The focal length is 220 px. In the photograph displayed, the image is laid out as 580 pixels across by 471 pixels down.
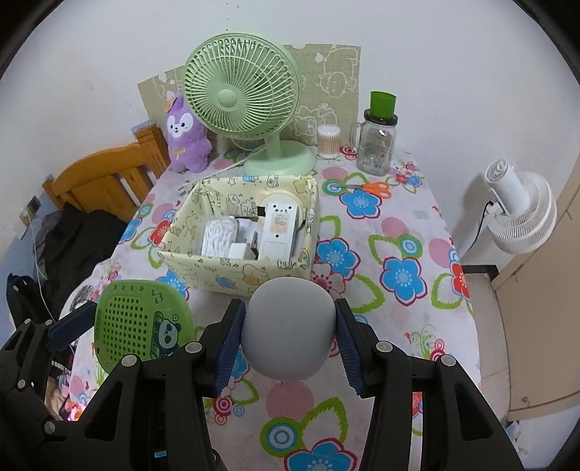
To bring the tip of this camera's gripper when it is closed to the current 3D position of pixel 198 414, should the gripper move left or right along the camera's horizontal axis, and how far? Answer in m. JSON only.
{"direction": "left", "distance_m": 0.027}

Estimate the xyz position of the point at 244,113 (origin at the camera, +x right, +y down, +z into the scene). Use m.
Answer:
(-0.071, -0.219, 0.311)

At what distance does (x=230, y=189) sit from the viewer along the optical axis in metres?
0.340

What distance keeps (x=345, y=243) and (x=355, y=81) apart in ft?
1.307

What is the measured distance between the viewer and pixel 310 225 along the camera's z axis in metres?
0.257

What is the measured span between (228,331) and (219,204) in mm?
318

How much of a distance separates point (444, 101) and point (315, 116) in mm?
363

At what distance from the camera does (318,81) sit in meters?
0.420

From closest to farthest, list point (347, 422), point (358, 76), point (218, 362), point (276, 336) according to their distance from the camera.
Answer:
point (218, 362) → point (276, 336) → point (347, 422) → point (358, 76)

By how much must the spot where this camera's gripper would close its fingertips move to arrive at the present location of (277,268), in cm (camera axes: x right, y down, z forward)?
(-1.2, -1.5, 9.8)

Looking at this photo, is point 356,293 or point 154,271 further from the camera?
point 154,271

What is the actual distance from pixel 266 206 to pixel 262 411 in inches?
11.47

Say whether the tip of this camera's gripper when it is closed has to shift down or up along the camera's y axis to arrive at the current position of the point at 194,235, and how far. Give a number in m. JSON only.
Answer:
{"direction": "up", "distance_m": 0.056}

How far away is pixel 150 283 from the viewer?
0.397 feet

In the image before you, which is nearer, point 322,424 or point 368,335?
point 368,335

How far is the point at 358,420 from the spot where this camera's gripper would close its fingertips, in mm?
203

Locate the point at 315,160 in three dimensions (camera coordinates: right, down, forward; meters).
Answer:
(0.066, -0.209, 0.502)

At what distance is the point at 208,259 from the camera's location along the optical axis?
0.789 feet

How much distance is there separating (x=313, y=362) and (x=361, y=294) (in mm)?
224

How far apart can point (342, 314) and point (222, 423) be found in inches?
9.64

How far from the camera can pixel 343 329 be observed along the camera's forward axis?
3.64 inches

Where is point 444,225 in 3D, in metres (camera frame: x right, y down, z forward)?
(0.308, -0.044, 0.361)

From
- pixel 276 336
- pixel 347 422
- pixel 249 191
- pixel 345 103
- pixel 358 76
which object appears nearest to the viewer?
pixel 276 336

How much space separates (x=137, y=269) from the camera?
365mm

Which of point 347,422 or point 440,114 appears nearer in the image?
point 347,422

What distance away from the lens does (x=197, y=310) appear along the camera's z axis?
0.308 m

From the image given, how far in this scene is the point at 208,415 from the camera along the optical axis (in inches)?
8.43
